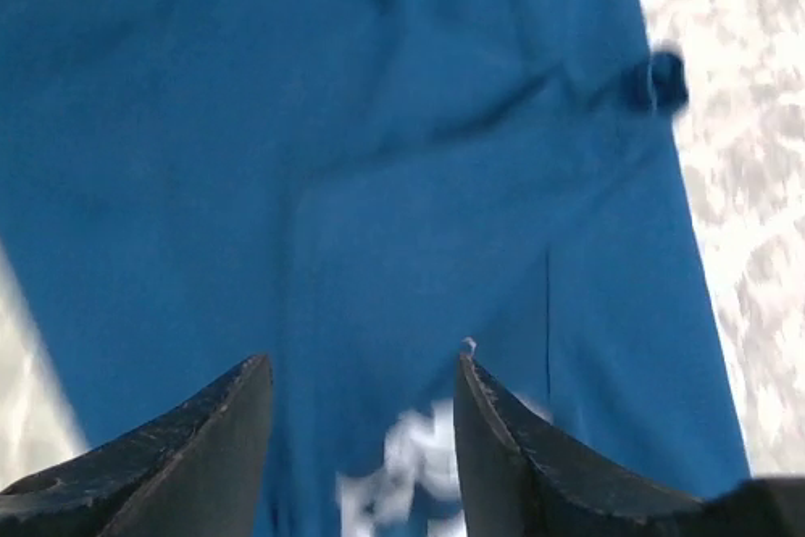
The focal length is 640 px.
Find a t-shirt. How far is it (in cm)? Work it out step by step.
Pixel: (342, 142)
Opposite edges: (36, 321), (681, 75)
Size in the image = √((681 − 36)² + (321 − 75)²) = 690 px
Actual size ≈ 23.5 cm
Depth = focal length × actual size ÷ size in the image = 640 × 23.5 ÷ 690 = 21.8 cm
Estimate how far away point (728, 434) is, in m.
0.263
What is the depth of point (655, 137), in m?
0.236
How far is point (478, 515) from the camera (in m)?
0.106
